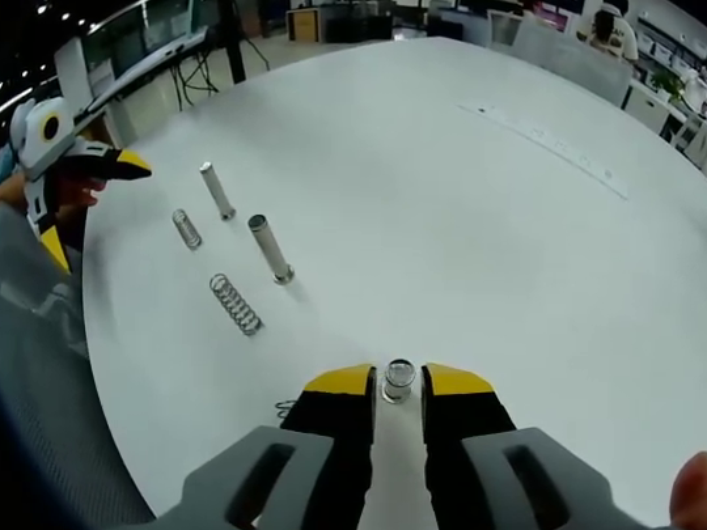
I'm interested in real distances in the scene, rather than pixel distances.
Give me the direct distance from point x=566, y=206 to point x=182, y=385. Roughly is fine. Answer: That's roughly 38 cm.
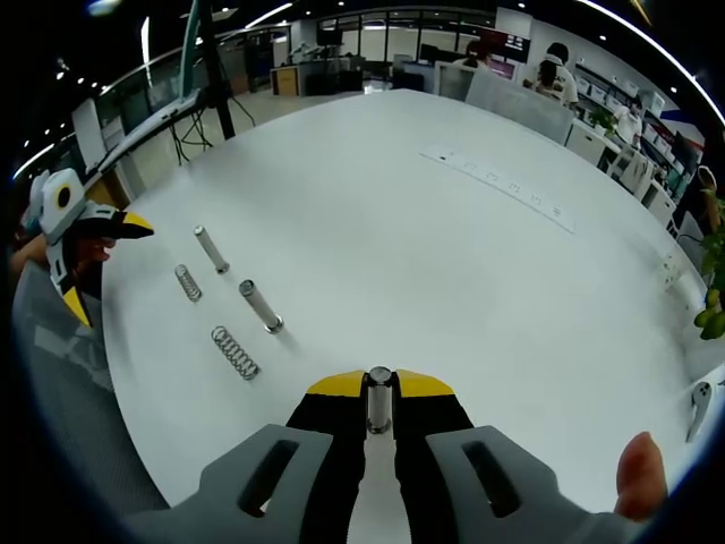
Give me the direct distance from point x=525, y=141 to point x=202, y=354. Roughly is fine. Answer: That's roughly 85 cm.
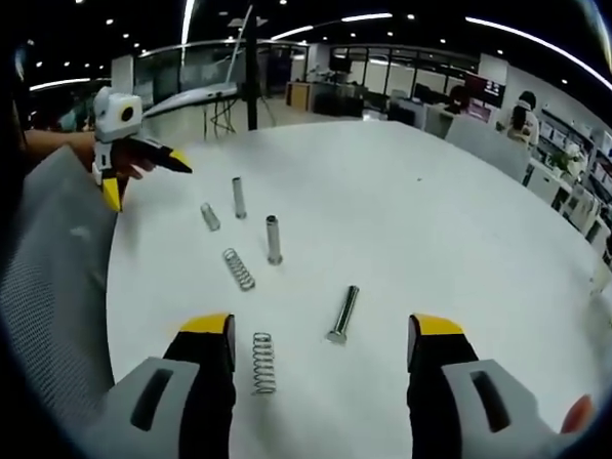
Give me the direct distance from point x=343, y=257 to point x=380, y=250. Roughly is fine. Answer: That's roughly 5 cm.
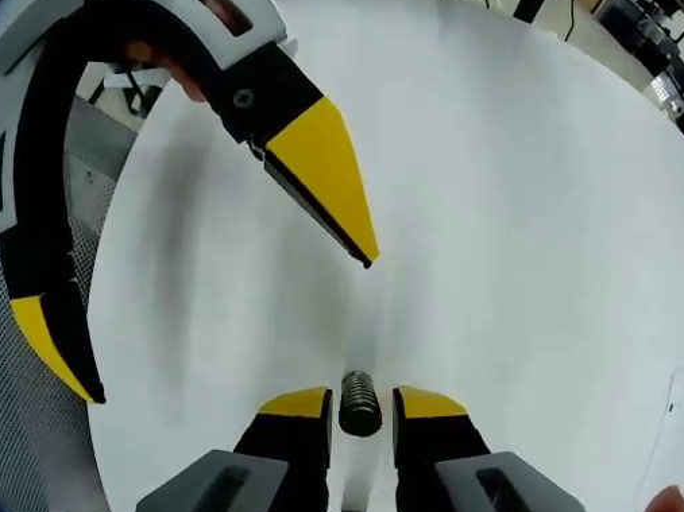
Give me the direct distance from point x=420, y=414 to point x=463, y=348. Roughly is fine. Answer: That's roughly 7 cm.
